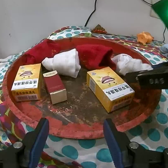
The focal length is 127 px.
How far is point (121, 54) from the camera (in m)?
0.259
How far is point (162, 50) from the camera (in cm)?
36.9
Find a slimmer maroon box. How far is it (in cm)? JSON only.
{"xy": [55, 87], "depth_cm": 21.3}
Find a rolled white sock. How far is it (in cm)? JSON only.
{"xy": [62, 65], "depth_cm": 25.3}
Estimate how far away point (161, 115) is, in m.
0.191
